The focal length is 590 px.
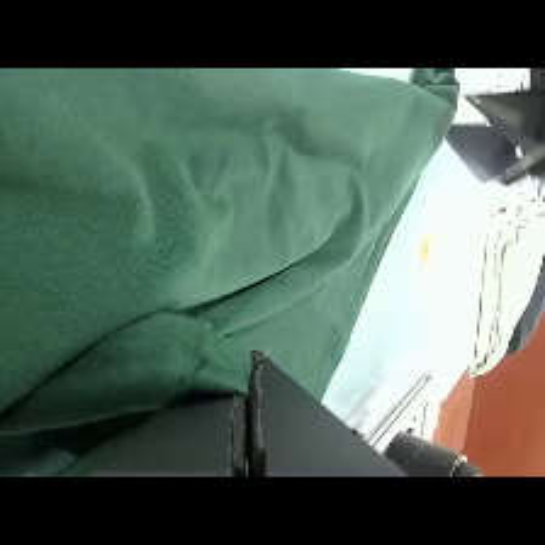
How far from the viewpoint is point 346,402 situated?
485 mm

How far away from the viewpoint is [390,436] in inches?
24.90
